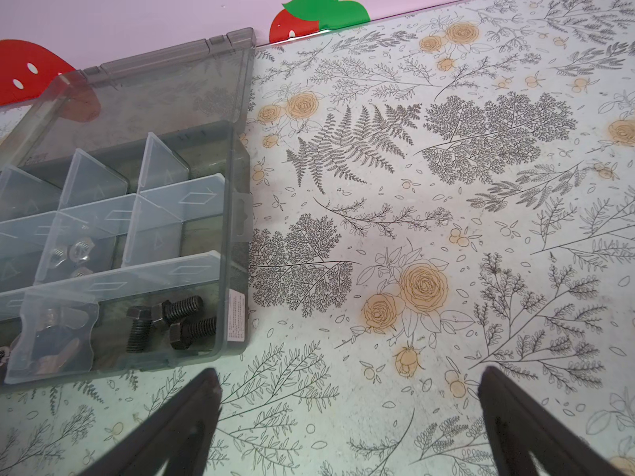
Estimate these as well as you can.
Find the gripper displacement, left-right and up-down in the camera view, that aligns it with the floral-print table sheet at x=493, y=177. (Unit: mm) Shift 138 millimeters right and 16 millimeters up.
How deep is the floral-print table sheet at x=493, y=177 relative to the fingertips, in the gripper's pointing direction? (Unit: mm) 183 millimeters along the approach axis.
